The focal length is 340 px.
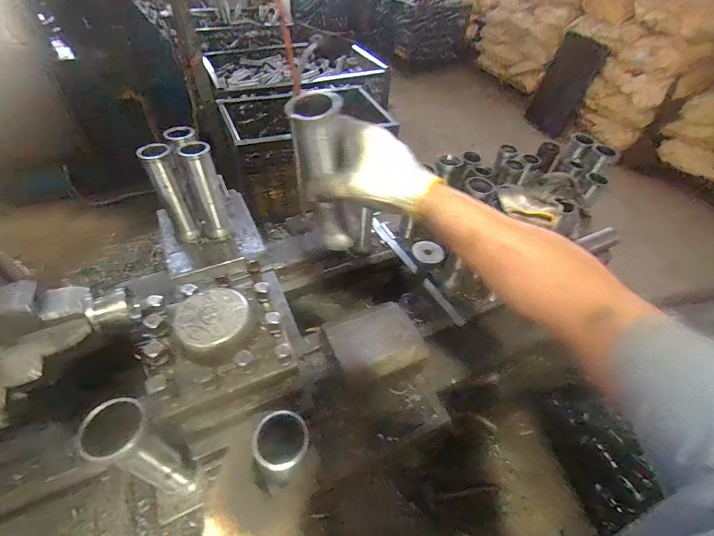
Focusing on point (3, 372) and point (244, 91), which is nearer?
point (3, 372)

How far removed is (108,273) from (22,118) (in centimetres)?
143.8

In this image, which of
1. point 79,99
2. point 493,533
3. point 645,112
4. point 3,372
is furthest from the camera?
point 645,112

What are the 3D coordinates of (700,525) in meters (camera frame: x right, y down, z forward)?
(0.197, 0.148, 0.195)

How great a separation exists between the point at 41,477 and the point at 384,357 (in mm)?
512

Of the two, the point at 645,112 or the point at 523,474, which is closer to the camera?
the point at 523,474

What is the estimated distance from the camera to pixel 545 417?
1198mm

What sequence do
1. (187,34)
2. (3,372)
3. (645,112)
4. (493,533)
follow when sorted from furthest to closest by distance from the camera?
(645,112) → (187,34) → (493,533) → (3,372)

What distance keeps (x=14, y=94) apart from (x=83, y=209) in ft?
2.128

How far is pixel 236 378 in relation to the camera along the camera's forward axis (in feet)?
1.280

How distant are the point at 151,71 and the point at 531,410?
2.508 m

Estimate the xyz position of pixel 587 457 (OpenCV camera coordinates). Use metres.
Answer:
(0.762, 0.627, 1.126)

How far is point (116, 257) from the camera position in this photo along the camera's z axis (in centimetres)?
130.9

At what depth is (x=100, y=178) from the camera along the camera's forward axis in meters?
2.090

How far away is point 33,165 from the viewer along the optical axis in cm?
195.0

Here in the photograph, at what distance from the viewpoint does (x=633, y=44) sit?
2066 millimetres

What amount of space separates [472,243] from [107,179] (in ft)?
8.105

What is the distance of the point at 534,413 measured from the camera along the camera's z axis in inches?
48.03

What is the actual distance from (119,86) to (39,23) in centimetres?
39.7

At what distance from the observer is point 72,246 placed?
210.1 cm

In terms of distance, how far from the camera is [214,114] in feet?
6.393

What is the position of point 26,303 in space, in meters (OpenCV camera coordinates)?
(-0.418, 0.045, 0.431)
